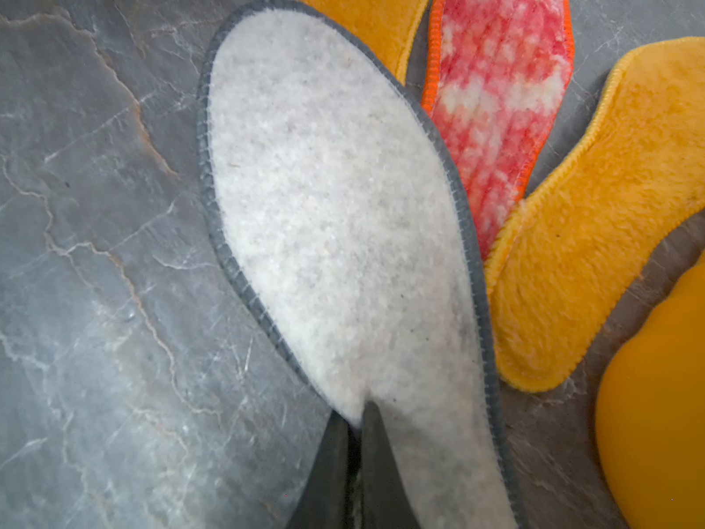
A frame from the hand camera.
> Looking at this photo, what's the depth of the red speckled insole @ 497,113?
approx. 13.1 centimeters
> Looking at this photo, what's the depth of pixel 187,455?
approx. 9.2 centimeters
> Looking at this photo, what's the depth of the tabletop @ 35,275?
approx. 9.5 centimeters
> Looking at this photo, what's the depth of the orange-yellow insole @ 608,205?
approx. 12.8 centimeters
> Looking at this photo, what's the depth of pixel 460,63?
approx. 13.3 centimeters
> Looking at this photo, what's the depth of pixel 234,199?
approx. 9.0 centimeters
